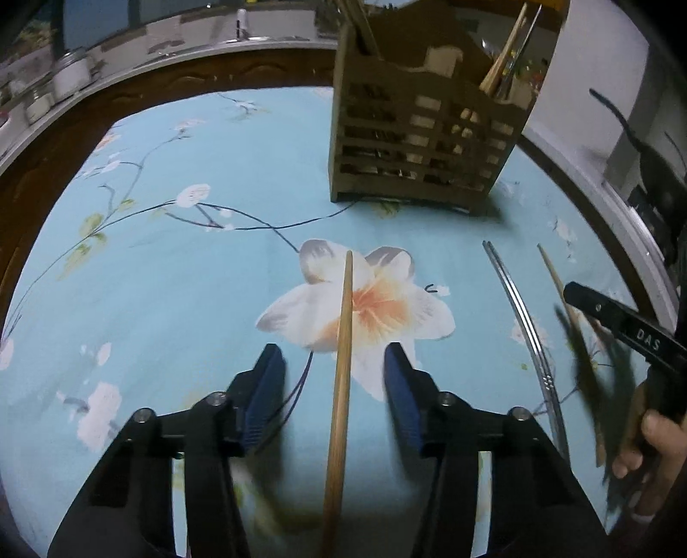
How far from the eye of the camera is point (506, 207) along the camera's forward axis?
23.8 centimetres

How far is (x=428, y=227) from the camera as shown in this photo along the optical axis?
0.199 m

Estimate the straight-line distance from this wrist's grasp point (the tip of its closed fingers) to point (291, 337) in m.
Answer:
0.022

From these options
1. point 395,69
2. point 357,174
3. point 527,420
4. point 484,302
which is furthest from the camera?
point 357,174

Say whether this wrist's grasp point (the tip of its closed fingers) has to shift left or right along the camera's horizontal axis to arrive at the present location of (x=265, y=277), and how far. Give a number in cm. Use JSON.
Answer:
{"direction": "left", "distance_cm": 3.9}

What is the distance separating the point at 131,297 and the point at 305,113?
1.012 feet

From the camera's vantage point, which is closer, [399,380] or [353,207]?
[399,380]

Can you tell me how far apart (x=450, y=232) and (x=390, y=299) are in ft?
0.297

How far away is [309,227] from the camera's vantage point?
0.183m

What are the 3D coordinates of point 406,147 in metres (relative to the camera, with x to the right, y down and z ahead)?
(0.054, -0.096, 0.166)

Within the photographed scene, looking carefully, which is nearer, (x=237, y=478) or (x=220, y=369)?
(x=237, y=478)

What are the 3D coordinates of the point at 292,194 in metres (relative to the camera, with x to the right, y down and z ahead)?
(-0.031, -0.070, 0.203)

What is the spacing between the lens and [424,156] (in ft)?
0.564

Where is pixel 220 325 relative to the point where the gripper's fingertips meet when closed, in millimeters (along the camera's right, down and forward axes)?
(-60, -11, 5)

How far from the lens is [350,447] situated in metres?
0.108

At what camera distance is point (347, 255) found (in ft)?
0.566

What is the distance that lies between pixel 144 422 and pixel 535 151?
2.208 ft

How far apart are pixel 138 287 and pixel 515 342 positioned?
255mm

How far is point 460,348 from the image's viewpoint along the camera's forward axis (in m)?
0.142

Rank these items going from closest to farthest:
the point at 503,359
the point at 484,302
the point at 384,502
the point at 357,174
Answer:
1. the point at 384,502
2. the point at 503,359
3. the point at 484,302
4. the point at 357,174

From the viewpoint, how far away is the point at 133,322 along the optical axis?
0.127 meters

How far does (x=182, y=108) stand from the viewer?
31.7 cm

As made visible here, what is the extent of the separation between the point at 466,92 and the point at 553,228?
22.6cm

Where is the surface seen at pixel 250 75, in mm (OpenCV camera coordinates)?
(-334, -863, 821)

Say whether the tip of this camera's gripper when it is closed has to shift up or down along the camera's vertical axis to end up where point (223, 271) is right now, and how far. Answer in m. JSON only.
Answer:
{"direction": "up", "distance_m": 0.042}

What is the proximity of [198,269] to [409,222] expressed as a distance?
157 mm

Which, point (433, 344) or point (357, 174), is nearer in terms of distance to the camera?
point (433, 344)
